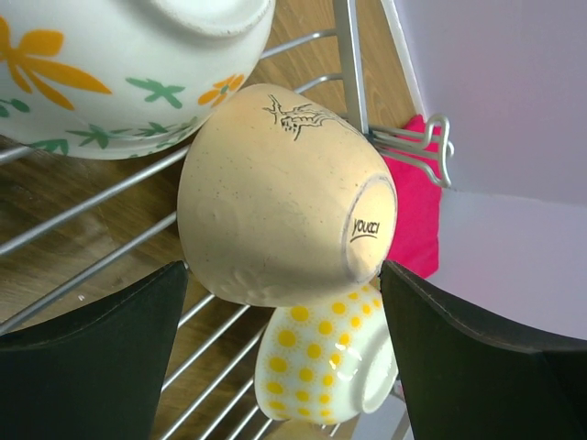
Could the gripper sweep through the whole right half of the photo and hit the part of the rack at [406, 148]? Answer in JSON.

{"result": "yes"}

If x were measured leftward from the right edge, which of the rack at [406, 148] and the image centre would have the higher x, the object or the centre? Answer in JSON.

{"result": "the centre"}

